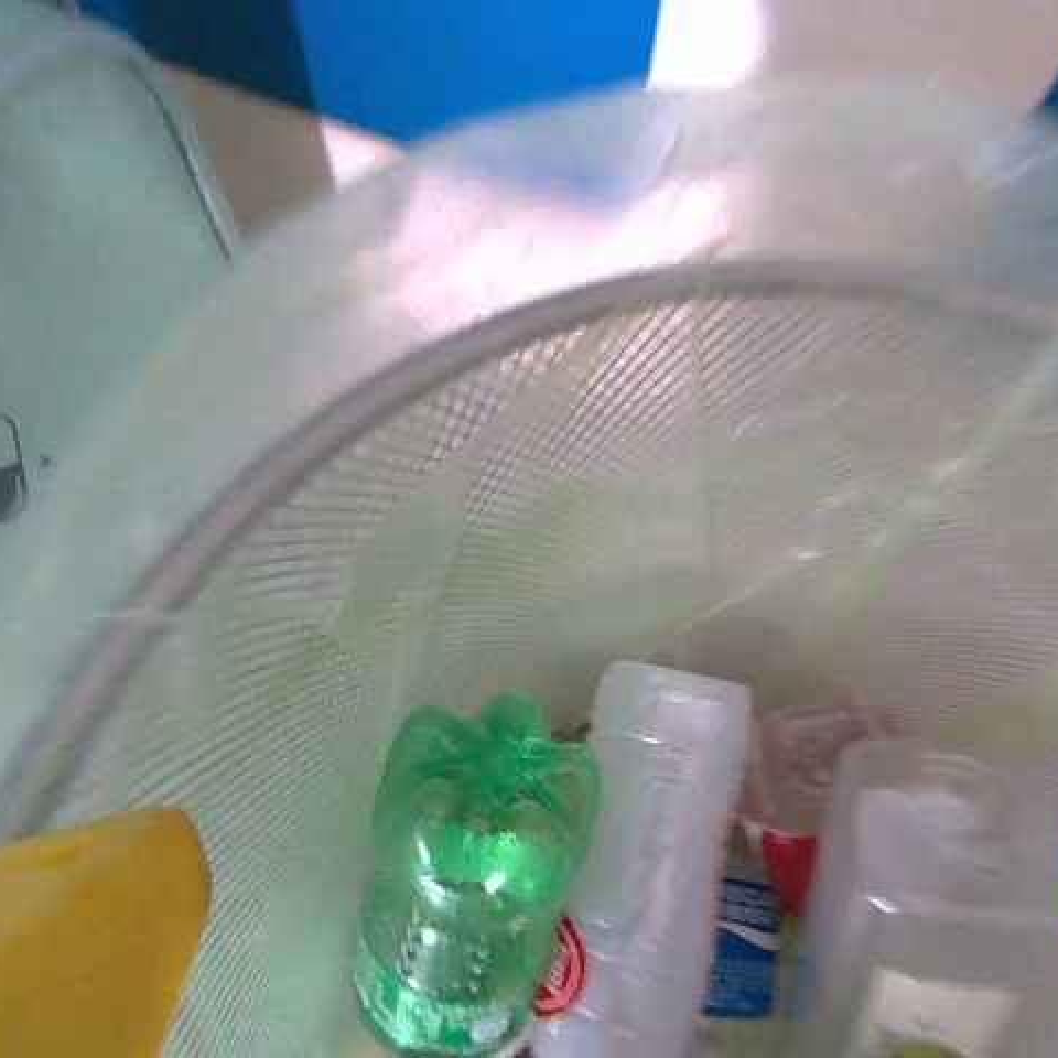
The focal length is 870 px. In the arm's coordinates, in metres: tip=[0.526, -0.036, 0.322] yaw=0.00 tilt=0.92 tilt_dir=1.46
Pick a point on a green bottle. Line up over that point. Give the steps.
Green bottle: at (468, 860)
Spot straight below the gripper: (552, 918)
Offset right in the picture ≈ -0.023 m
Offset up in the picture ≈ 0.012 m
Picture right, in the arm's axes = (cos(yaw), sin(yaw)) = (cos(0.00), sin(0.00)) = (1.000, 0.000)
Picture up, in the arm's axes = (-sin(yaw), cos(yaw)) = (0.000, 1.000)
Move = offset right · picture right + offset up · picture up = -0.023 · (1.000, 0.000) + 0.012 · (0.000, 1.000) = (-0.023, 0.012) m
New position = tip + move = (0.526, -0.036) + (-0.023, 0.012) = (0.503, -0.024) m
Length of the move = √((-0.023)² + 0.012²) = 0.026 m
Lined up already (within 0.02 m)? 0.026 ≥ 0.02, so no
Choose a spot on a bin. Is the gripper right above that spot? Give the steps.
Bin: at (799, 441)
Spot straight below the gripper: (552, 918)
Offset right in the picture ≈ 0.049 m
Offset up in the picture ≈ 0.097 m
Picture right, in the arm's axes = (cos(yaw), sin(yaw)) = (cos(0.00), sin(0.00)) = (1.000, 0.000)
Picture up, in the arm's axes = (-sin(yaw), cos(yaw)) = (0.000, 1.000)
Move = offset right · picture right + offset up · picture up = 0.049 · (1.000, 0.000) + 0.097 · (0.000, 1.000) = (0.049, 0.097) m
New position = tip + move = (0.526, -0.036) + (0.049, 0.097) = (0.575, 0.061) m
Length of the move = √(0.049² + 0.097²) = 0.109 m
Lined up (within 0.02 m)? 0.109 ≥ 0.02, so no
